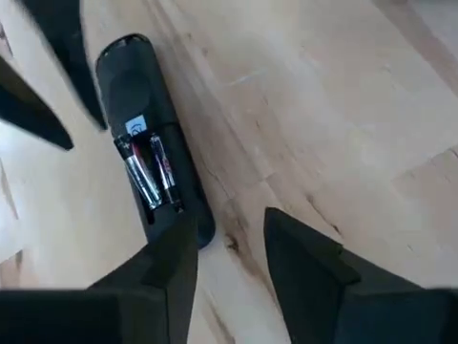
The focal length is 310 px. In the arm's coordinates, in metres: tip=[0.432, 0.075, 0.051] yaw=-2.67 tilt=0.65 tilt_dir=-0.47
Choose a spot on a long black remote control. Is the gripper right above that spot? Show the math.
Long black remote control: pixel (152, 163)
Spot straight below the gripper: (271, 223)
Gap right in the picture: about -0.058 m
Gap up in the picture: about 0.031 m
Picture right, in the arm's axes = (cos(yaw), sin(yaw)) = (cos(-2.67), sin(-2.67)) = (-0.891, -0.454)
Picture up, in the arm's axes = (-sin(yaw), cos(yaw)) = (0.454, -0.891)
Move = gap right * picture right + gap up * picture up = -0.058 * (-0.891, -0.454) + 0.031 * (0.454, -0.891) = (0.066, -0.001) m
New position = tip + move = (0.432, 0.075) + (0.066, -0.001) = (0.498, 0.074) m
Length of the move = sqrt(0.066^2 + (-0.001)^2) = 0.066 m
Lined up (within 0.02 m)? 0.066 >= 0.02, so no
